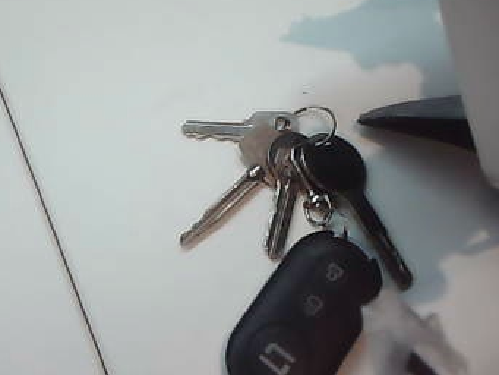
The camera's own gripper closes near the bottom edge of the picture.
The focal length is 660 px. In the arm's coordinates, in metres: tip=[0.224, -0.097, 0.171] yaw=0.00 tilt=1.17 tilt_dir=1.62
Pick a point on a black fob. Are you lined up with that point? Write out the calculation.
Black fob: at (299, 339)
Going straight down, the gripper lands: below the image
Error right in the image ≈ 0.034 m
Error up in the image ≈ 0.046 m
Image right, in the arm's axes = (cos(yaw), sin(yaw)) = (cos(0.00), sin(0.00)) = (1.000, 0.000)
Image up, in the arm's axes = (-sin(yaw), cos(yaw)) = (0.000, 1.000)
Move = error right × image right + error up × image up = 0.034 × (1.000, 0.000) + 0.046 × (0.000, 1.000) = (0.034, 0.046) m
Target = tip + move = (0.224, -0.097) + (0.034, 0.046) = (0.258, -0.051) m
Distance to move = √(0.034² + 0.046²) = 0.057 m
Lined up (within 0.02 m)? 0.057 ≥ 0.02, so no
